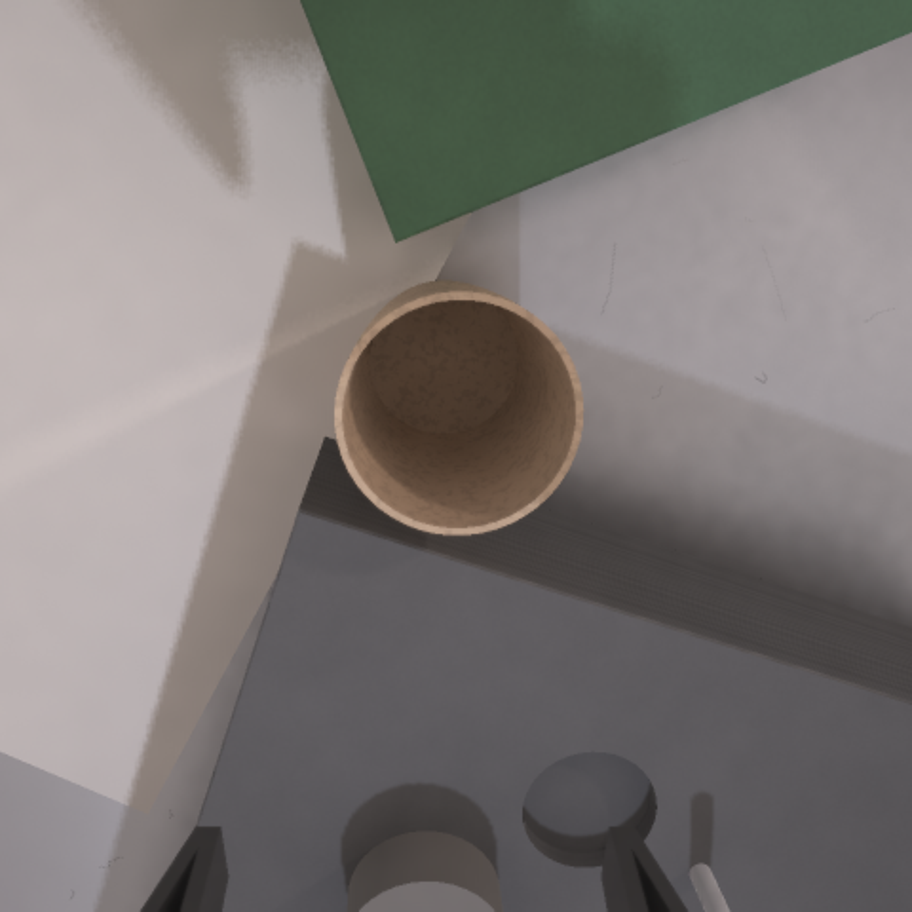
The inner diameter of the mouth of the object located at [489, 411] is 3.9 cm.
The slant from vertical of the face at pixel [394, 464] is 2°.
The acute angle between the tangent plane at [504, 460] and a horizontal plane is 88°.
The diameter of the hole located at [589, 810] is 2.8 cm.
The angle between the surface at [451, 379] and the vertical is 90°.
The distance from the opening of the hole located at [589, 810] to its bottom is 0.5 cm.
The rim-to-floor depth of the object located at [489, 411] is 5.8 cm.
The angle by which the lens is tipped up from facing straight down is 16°.
